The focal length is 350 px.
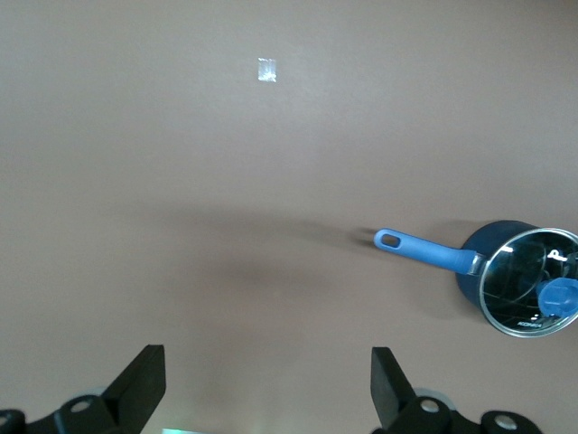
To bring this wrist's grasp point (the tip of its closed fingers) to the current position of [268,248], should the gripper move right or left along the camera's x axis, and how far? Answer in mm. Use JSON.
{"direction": "left", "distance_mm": 27}

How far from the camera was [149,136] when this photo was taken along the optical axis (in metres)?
0.52

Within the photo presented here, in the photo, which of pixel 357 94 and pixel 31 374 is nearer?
pixel 357 94

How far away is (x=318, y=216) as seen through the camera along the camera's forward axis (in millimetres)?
558

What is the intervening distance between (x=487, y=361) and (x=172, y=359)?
563mm

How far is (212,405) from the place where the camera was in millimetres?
631

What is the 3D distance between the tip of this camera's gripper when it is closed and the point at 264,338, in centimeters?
46.2

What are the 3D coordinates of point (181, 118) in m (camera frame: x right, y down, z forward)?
(-0.164, -0.151, 0.518)

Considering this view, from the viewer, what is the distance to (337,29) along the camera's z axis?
497 millimetres

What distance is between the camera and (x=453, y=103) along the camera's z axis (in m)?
0.53

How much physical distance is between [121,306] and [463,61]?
66.2 centimetres

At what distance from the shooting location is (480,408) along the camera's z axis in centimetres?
64.9

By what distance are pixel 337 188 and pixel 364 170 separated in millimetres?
50

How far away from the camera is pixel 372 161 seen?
21.33 inches

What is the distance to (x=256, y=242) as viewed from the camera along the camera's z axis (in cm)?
56.4

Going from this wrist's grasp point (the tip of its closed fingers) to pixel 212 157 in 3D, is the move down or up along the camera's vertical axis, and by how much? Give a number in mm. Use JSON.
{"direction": "up", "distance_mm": 158}

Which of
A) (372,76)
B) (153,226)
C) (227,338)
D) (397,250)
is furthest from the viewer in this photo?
(227,338)

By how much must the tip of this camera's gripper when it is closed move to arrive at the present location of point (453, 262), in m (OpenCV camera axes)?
(0.239, -0.003, 0.329)

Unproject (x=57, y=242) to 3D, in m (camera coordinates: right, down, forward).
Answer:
(-0.375, 0.035, 0.554)

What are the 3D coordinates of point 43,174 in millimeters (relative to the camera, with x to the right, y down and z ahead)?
(-379, -72, 530)

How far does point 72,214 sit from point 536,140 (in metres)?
0.74

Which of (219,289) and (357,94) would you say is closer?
(357,94)

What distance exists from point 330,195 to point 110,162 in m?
0.34

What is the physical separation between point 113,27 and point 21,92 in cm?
16.6

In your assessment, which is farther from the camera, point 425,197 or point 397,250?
point 425,197

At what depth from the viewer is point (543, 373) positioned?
0.64 metres

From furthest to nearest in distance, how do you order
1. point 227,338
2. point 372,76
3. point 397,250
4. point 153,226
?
point 227,338, point 153,226, point 372,76, point 397,250
